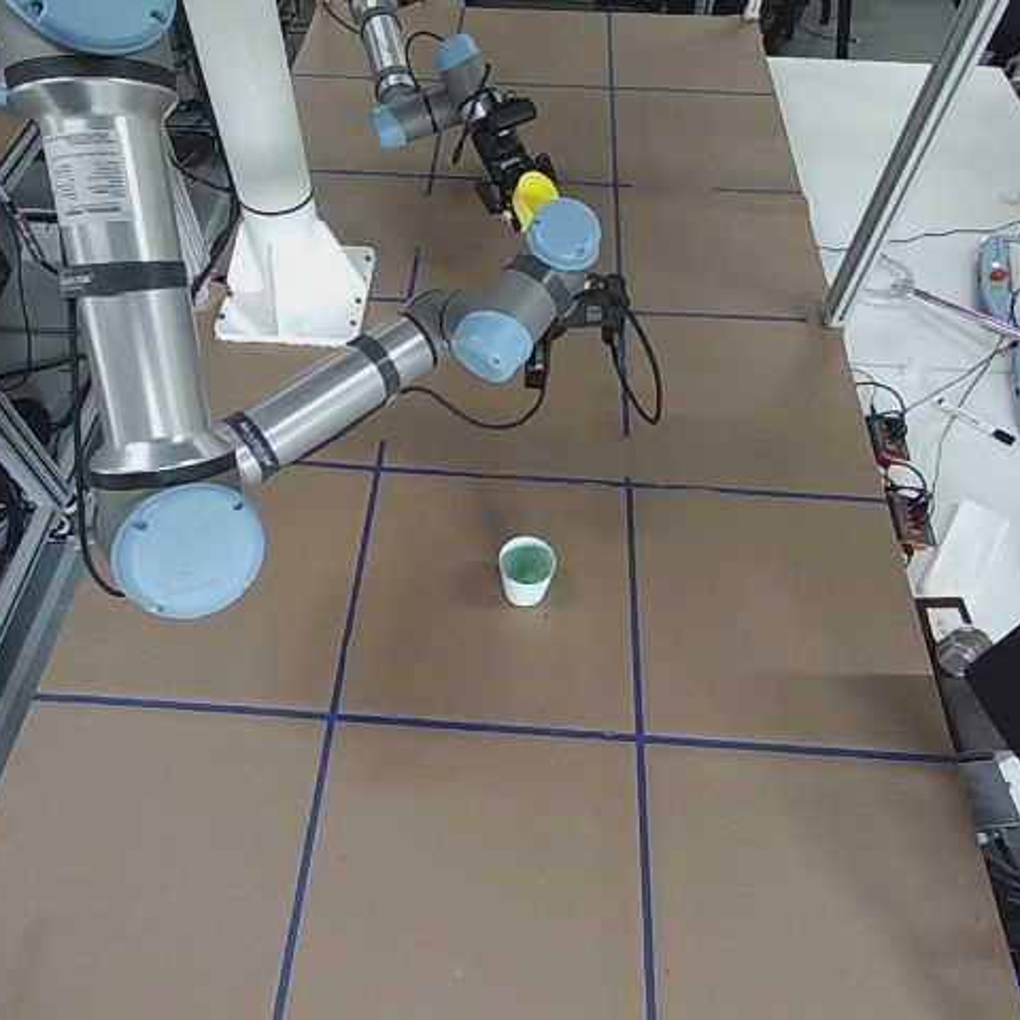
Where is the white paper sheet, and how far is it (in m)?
(965, 562), 1.262 m
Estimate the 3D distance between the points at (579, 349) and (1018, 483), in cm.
80.0
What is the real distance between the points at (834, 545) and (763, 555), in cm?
10.9
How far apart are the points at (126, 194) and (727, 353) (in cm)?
108.9
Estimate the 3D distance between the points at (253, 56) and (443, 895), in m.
1.11
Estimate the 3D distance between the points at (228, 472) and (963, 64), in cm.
108.7
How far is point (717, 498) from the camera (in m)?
1.23
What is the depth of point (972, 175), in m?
1.90
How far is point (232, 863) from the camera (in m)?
0.92
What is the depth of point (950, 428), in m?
1.44
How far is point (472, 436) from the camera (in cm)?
129.4
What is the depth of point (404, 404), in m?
1.34
